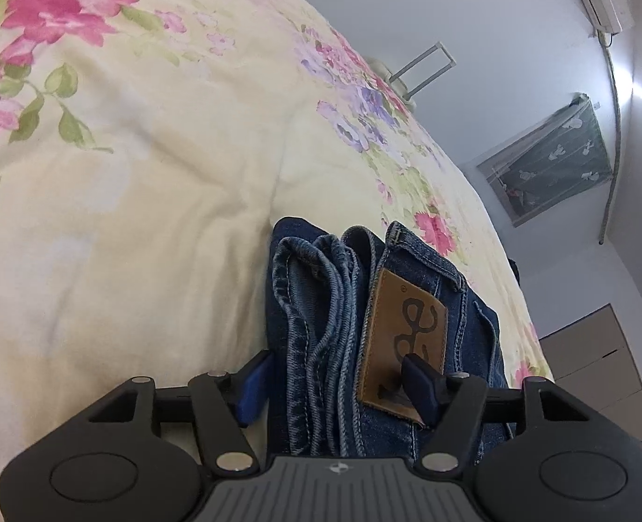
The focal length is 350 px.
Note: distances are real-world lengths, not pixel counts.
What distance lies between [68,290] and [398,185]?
37.0cm

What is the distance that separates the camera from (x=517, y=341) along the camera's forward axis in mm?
515

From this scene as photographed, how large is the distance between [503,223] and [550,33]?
1.675 m

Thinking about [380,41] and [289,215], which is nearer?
[289,215]

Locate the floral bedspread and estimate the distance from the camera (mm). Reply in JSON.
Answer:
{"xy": [126, 199], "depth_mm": 129}

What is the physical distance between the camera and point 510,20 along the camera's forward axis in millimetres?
1443

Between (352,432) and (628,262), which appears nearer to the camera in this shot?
(352,432)

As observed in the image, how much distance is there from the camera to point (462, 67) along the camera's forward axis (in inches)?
67.72

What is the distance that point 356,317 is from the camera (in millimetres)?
157

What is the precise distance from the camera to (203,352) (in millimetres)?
127

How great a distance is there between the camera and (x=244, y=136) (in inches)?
8.39

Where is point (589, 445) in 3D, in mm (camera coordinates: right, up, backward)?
(56, -38, -48)

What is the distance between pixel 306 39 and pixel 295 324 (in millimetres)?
490

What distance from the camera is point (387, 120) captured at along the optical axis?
563 millimetres

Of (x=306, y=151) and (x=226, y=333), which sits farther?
(x=306, y=151)

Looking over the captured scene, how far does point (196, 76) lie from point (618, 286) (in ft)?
12.076

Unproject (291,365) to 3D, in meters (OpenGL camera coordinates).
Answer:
(-0.012, -0.042, -0.136)

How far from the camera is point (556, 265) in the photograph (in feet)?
9.969
